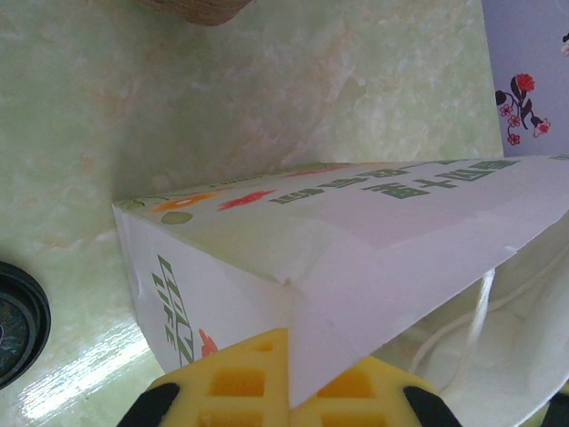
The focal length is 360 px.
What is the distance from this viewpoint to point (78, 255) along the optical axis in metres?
0.270

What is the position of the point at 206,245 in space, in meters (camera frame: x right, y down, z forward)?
(-0.029, 0.012, 0.133)

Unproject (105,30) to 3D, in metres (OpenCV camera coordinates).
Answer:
(-0.133, -0.135, 0.263)

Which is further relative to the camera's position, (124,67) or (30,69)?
(124,67)

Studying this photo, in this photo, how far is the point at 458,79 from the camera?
0.494 m

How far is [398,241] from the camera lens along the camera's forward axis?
10.3 centimetres

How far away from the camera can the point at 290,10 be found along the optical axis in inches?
13.51

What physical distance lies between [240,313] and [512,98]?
0.639 metres

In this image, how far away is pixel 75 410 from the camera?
0.279 meters

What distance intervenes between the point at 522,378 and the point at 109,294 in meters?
0.275

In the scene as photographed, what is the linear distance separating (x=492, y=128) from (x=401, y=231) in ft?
1.797

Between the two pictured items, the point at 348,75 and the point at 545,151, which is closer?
the point at 348,75

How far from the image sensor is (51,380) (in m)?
0.269

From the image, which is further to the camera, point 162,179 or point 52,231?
point 162,179

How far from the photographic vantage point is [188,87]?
300 millimetres

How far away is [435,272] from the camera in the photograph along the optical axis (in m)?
0.089

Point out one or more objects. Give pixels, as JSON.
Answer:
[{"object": "bag", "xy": [358, 232]}]

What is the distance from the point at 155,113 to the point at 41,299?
6.28 inches
